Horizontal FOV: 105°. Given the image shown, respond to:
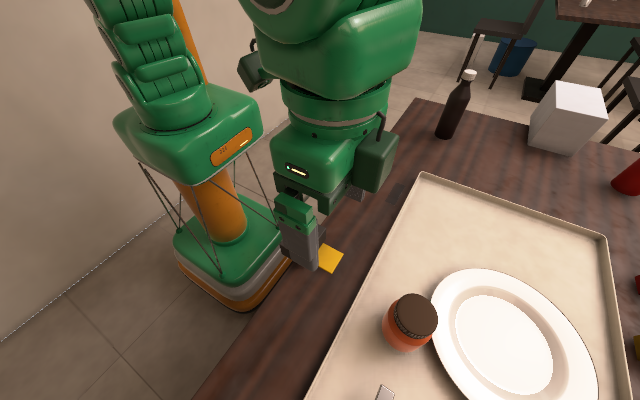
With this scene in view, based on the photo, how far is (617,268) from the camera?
1.561ft

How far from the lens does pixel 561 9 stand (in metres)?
1.846

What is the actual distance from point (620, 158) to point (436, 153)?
0.505 m

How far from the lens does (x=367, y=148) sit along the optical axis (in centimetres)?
16.3

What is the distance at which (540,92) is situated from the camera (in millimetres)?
2416

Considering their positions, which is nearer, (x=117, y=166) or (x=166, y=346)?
(x=166, y=346)

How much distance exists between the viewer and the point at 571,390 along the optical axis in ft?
1.116

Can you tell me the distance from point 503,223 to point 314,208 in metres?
1.091

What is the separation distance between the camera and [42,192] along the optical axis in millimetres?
997

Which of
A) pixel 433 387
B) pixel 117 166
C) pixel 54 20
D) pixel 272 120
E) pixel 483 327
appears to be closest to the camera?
pixel 433 387

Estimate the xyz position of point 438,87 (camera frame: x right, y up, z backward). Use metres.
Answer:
(1.252, 1.189, -2.594)

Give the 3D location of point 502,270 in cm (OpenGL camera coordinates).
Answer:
(35.1, -13.6, -47.2)

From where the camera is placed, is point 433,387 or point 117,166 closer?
point 433,387

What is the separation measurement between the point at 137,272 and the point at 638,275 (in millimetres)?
1761

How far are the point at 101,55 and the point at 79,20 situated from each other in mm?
117

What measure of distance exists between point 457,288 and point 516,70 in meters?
3.349

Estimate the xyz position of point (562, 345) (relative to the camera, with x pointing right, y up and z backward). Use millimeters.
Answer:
(371, -223, -376)

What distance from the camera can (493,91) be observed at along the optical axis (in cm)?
252.3

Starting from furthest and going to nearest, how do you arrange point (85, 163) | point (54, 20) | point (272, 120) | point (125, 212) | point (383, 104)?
point (272, 120) → point (125, 212) → point (85, 163) → point (54, 20) → point (383, 104)

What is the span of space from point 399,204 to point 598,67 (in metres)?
4.150

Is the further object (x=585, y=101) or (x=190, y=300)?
(x=190, y=300)

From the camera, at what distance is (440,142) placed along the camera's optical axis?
0.743m

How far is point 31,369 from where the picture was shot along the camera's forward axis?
100.6cm
